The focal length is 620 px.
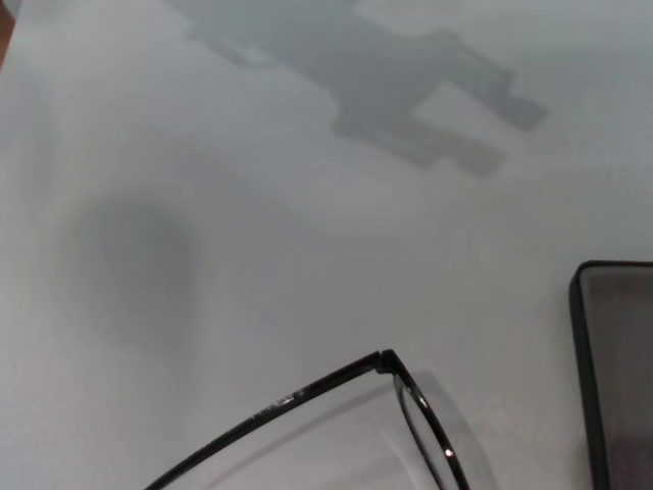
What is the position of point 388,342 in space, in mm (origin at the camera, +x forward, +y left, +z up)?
(286, -25, -45)

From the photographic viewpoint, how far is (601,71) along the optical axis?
1.121ft

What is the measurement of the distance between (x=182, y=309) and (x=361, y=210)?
101 mm

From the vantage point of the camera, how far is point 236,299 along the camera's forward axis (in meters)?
0.30

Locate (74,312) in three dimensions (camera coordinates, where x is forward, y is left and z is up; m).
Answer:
(0.300, 0.125, -0.032)

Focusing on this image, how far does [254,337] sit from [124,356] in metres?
0.06

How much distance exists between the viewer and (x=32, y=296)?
30.6cm

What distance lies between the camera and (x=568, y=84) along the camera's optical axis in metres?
0.34

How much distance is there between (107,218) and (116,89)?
8.8 cm

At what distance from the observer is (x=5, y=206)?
1.088 feet

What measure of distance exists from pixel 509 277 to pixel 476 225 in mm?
30

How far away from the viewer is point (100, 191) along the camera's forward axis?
332mm

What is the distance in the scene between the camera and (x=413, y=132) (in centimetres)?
33.2

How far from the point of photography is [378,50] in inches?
14.15
